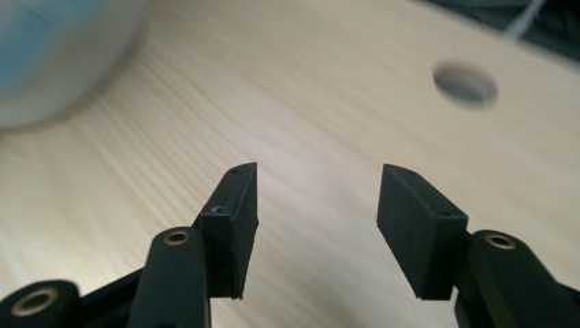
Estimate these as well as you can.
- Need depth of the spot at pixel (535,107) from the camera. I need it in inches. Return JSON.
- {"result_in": 8.6}
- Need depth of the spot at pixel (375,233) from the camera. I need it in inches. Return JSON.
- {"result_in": 6.4}
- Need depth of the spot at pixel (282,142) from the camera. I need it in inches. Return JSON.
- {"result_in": 7.6}
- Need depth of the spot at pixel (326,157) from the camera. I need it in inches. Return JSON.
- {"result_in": 7.4}
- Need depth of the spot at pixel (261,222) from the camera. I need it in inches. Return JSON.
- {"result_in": 6.5}
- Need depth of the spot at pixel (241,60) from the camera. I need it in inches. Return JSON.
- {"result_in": 9.4}
